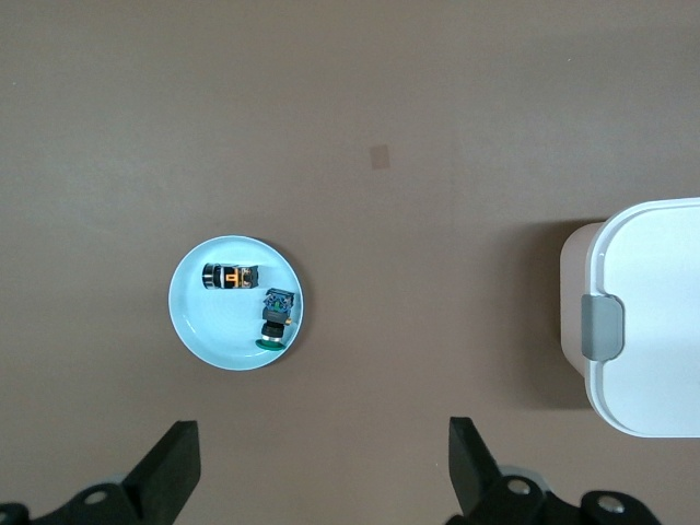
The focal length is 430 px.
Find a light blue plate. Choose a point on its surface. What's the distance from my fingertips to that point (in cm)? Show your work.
Where the fingertips would meet: pixel (326, 427), depth ≈ 16.4 cm
Light blue plate: pixel (197, 328), depth ≈ 59.1 cm
Ahead = object depth - fingertip depth = 59.1 - 16.4 = 42.7 cm
Right of the fingertips ≈ -20.8 cm
Down from the fingertips ≈ 2.3 cm
Straight-line distance = √(ahead² + right² + down²) = √(42.7² + (-20.8)² + 2.3²) = 47.6 cm
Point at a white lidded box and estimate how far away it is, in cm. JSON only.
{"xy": [657, 317], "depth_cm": 40.4}
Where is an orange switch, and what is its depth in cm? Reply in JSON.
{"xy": [232, 276], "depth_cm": 54.8}
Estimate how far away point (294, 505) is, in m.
0.616
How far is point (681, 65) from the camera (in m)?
0.520
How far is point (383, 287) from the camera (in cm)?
57.3
